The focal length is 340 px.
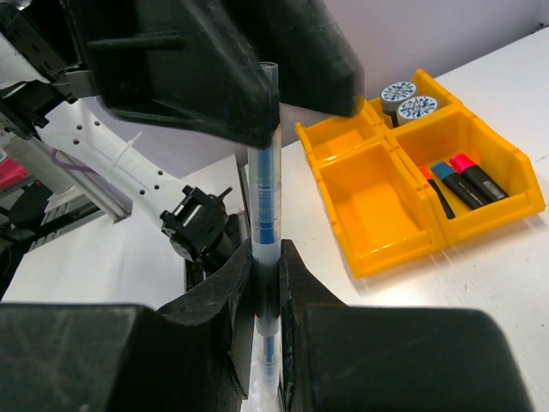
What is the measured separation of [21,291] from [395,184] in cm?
81.1

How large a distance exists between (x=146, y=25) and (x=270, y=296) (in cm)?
10.4

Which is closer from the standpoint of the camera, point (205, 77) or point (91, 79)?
point (205, 77)

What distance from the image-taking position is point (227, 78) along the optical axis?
84mm

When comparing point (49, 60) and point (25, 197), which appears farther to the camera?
point (25, 197)

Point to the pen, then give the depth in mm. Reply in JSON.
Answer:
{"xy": [264, 197], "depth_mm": 106}

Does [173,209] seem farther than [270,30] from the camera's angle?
Yes

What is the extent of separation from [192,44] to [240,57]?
0.070 feet

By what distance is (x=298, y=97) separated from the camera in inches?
3.52

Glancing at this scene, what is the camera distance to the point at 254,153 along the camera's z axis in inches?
3.91

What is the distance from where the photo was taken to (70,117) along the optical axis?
0.42 metres

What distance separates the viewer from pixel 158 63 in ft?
0.38

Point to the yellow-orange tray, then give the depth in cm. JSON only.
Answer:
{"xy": [403, 245], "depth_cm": 41.5}

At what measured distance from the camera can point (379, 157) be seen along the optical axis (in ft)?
1.69

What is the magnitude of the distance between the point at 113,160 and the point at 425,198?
39.3cm

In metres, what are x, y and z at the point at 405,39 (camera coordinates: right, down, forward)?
(0.250, -0.334, 0.677)

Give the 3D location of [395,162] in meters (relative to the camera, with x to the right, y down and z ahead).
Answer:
(0.157, -0.056, 0.462)

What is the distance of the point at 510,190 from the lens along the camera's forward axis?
0.43 m

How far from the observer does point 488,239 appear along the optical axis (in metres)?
0.42
